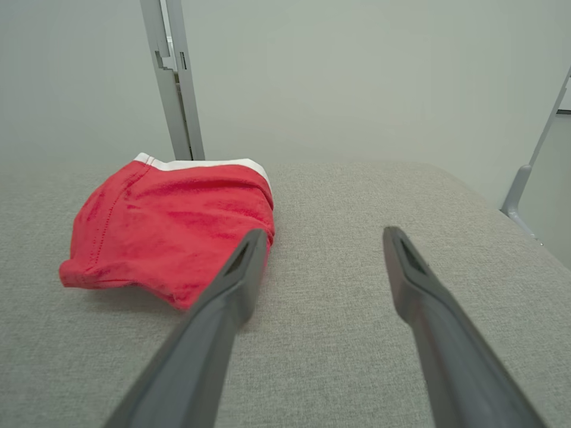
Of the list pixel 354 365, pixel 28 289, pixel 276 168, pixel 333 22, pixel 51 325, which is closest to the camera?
pixel 354 365

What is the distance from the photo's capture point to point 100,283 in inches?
8.38

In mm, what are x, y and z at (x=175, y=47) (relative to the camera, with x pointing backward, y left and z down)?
(-669, 244, -370)

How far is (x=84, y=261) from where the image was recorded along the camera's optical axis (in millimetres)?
218

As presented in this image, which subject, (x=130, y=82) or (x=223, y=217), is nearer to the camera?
(x=223, y=217)

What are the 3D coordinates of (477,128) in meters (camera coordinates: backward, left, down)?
(-0.773, -0.539, -0.241)

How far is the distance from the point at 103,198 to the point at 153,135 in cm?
58.2

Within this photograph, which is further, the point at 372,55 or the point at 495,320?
the point at 372,55

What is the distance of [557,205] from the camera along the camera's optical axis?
4.771 feet

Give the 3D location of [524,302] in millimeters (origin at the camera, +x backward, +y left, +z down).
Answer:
(-245, -218, 81)

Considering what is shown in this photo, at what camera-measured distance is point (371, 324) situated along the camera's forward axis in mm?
226

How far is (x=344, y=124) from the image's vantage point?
76.2 centimetres

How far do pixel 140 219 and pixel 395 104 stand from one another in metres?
0.698

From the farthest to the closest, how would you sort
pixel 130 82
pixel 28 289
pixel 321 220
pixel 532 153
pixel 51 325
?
pixel 532 153, pixel 130 82, pixel 321 220, pixel 28 289, pixel 51 325

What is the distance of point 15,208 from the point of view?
0.354 m

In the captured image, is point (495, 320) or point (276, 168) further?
point (276, 168)

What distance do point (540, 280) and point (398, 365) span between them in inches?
7.57

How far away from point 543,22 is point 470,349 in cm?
95.7

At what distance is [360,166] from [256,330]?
348 mm

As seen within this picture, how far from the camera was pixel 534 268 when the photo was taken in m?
0.283

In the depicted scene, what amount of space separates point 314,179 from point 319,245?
0.496 ft

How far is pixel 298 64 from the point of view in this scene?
0.687 m

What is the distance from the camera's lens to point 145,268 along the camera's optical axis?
0.212 metres
